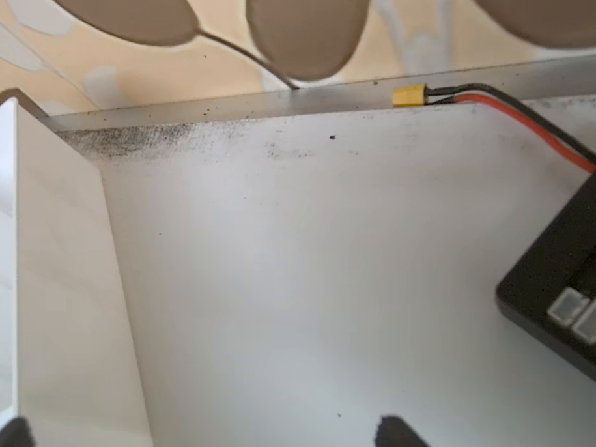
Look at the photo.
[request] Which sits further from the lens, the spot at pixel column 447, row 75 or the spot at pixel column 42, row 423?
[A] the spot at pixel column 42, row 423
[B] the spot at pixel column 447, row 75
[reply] [B]
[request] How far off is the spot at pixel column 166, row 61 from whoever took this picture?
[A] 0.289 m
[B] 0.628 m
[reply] [A]
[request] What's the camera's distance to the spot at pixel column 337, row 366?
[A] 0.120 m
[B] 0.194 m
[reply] [B]
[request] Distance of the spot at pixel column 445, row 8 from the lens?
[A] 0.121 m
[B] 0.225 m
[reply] [B]
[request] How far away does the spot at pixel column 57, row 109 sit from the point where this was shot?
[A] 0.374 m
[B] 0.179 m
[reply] [A]
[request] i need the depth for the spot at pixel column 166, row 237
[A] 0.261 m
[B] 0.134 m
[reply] [A]
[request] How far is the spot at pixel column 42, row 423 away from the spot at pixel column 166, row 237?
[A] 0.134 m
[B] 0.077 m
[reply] [A]
